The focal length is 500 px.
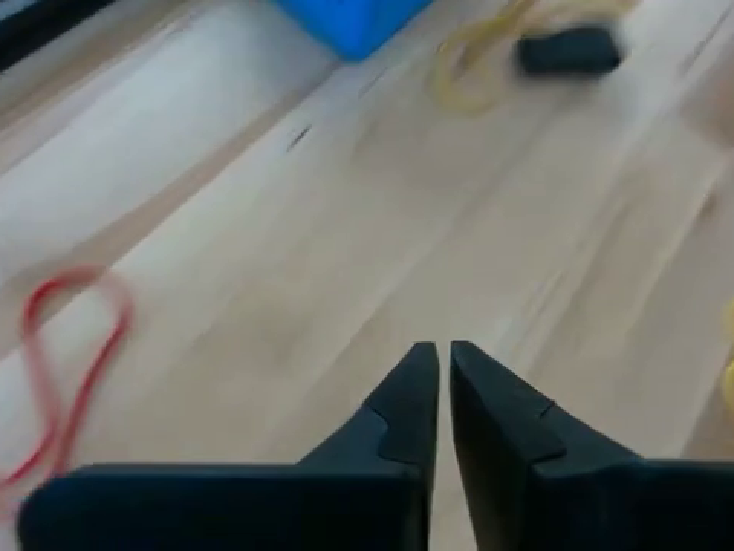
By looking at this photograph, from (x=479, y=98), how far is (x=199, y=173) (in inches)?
5.36

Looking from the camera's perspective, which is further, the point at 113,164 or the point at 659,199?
the point at 659,199

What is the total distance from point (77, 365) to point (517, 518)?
172 mm

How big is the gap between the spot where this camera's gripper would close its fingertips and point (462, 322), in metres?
0.097

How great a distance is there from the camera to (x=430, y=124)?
0.766 ft

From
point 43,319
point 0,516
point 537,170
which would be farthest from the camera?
point 537,170

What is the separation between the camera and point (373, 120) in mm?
231

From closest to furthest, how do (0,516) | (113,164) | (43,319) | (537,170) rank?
(0,516) < (43,319) < (113,164) < (537,170)

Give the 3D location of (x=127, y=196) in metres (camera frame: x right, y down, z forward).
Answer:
(-0.095, -0.032, 0.205)

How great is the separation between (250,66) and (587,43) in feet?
0.538

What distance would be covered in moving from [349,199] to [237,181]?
47 mm

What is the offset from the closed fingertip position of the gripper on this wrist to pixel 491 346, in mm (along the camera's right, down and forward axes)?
(33, 9, 92)

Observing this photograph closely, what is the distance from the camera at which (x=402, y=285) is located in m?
0.205

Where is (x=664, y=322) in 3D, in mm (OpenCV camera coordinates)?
(134, 21, 212)

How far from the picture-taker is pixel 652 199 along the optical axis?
0.234 meters

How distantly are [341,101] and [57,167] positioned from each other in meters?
0.121

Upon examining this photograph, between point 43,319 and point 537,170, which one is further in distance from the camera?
point 537,170

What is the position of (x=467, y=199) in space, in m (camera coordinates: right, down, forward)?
(0.046, -0.034, 0.222)

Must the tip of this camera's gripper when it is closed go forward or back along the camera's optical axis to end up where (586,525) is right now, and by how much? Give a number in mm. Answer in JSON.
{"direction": "back", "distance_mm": 65}

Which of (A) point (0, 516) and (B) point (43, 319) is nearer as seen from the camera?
(A) point (0, 516)

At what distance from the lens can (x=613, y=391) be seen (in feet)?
0.655

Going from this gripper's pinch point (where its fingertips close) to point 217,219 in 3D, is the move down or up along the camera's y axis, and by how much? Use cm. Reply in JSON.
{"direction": "up", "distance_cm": 4.3}

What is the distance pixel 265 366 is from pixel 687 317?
0.186m

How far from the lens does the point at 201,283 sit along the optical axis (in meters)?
0.197

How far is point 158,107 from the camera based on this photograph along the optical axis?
220 mm

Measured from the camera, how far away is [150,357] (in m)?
0.186

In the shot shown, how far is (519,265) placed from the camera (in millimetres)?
214
